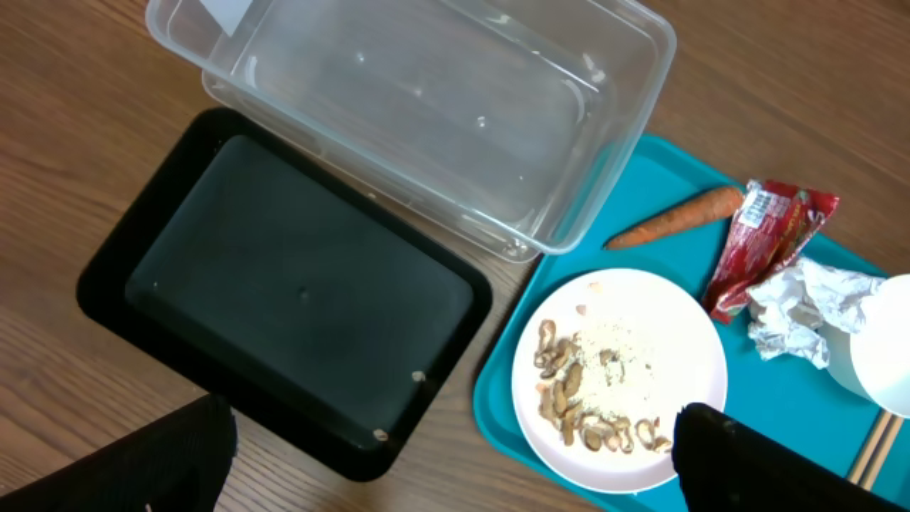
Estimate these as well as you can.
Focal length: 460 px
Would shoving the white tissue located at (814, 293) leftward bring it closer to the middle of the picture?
Yes
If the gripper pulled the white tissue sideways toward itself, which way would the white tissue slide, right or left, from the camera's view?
Left
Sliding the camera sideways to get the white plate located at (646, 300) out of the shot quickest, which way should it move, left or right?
Left
